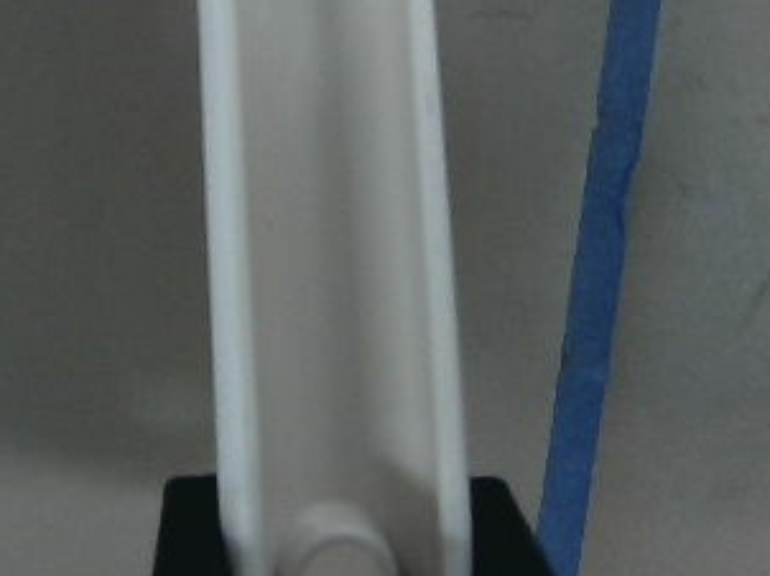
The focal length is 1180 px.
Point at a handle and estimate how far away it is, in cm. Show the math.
Position in the image: (330, 245)
Edges: (215, 321), (452, 315)
Span in pixels = √((452 - 215)² + (321 - 315)²) = 237 px
Actual span ≈ 2.8 cm
Depth = focal length · actual span / span in pixels = 1180 · 2.8 / 237 = 13.9 cm
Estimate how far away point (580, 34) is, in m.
0.233
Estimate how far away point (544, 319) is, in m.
0.238
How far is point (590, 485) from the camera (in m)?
0.241
